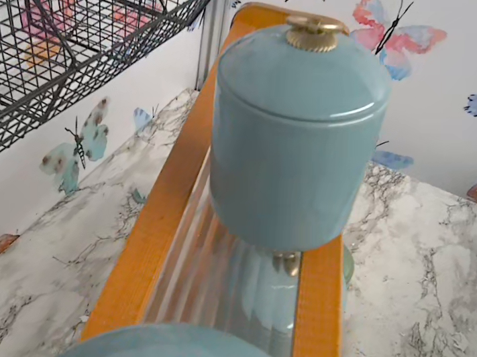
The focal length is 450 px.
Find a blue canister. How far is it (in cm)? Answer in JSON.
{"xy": [301, 91], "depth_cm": 18.1}
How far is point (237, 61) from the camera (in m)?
0.196
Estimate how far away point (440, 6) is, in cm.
69.8
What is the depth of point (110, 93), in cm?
66.6
